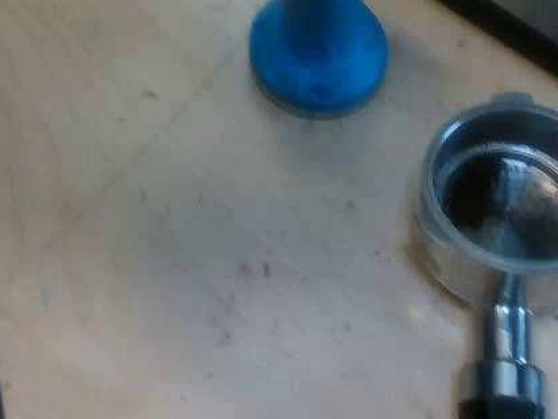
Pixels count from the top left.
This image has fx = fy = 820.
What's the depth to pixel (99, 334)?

It's about 259 mm away.

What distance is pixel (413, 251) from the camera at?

275 mm.

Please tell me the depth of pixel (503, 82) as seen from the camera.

I'd estimate 305 mm.

